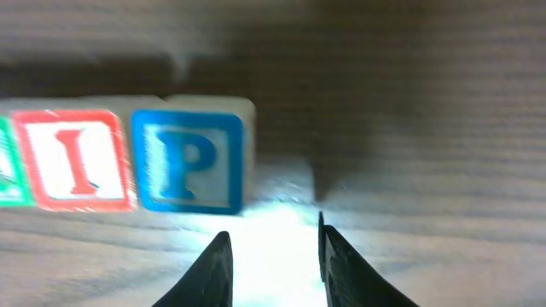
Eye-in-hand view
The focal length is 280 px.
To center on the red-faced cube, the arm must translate left.
